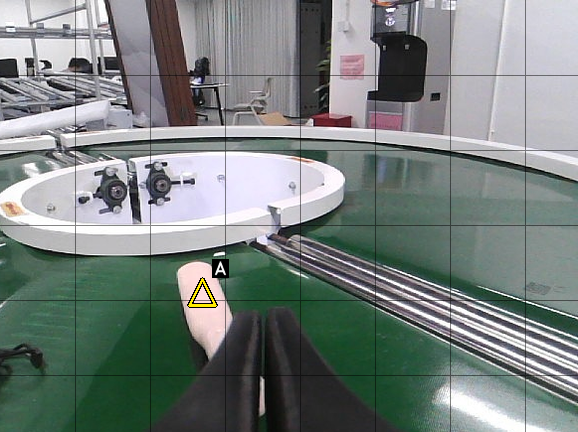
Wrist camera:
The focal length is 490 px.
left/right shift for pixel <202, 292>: left 5.0cm
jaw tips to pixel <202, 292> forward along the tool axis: 29.7cm
